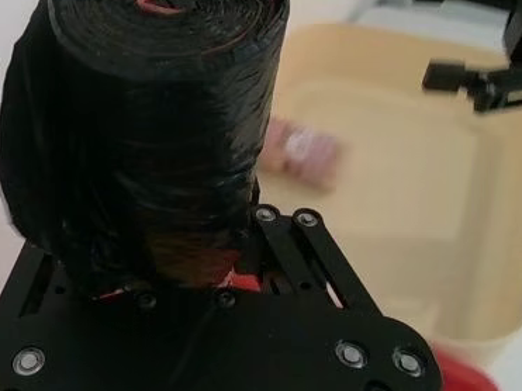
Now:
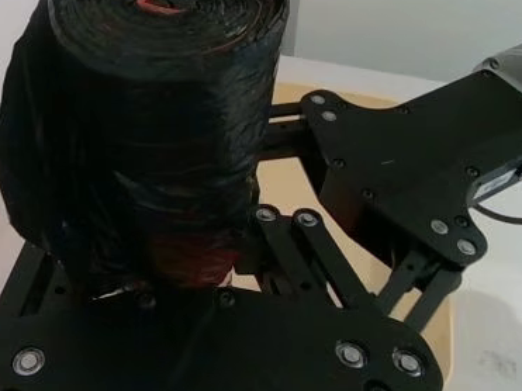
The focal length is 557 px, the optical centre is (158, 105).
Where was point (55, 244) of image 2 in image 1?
on the gripper
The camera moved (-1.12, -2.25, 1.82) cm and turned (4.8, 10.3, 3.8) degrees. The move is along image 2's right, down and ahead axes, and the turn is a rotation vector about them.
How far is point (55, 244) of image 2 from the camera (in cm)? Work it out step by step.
Match in image 1: it moves with the camera, so can't triangulate
Depth ~ 10.8 cm
